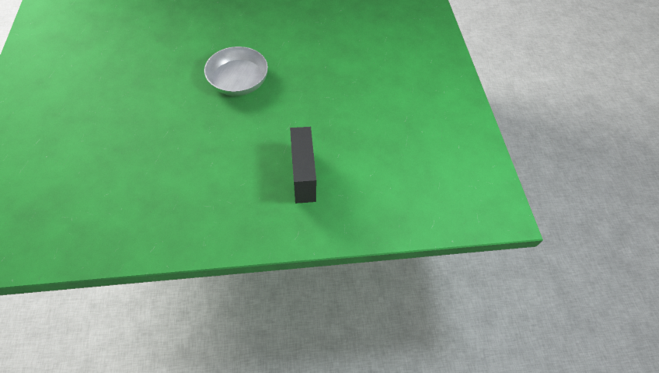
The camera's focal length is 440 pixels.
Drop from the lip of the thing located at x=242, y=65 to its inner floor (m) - 0.024 m
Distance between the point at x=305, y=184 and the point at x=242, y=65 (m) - 0.342 m
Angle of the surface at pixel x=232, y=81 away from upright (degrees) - 90°
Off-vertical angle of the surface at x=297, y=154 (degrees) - 90°
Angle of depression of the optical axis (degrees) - 59°
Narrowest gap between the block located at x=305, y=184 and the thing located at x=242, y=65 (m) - 0.147 m
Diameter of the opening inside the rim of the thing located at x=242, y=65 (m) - 0.117 m
